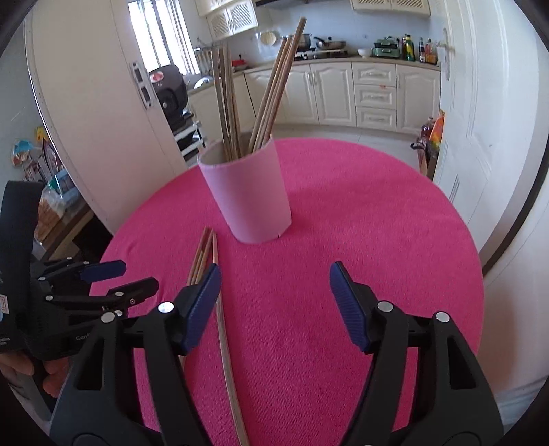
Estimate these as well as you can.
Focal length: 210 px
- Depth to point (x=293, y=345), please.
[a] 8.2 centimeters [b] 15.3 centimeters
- b
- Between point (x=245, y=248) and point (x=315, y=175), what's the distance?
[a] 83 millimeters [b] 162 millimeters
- b
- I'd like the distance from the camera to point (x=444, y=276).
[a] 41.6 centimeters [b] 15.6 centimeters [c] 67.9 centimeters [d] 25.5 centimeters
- b
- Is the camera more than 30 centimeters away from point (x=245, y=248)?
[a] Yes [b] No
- b
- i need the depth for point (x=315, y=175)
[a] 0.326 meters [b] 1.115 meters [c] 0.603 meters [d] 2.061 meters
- a
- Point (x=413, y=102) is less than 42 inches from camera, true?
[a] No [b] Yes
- a
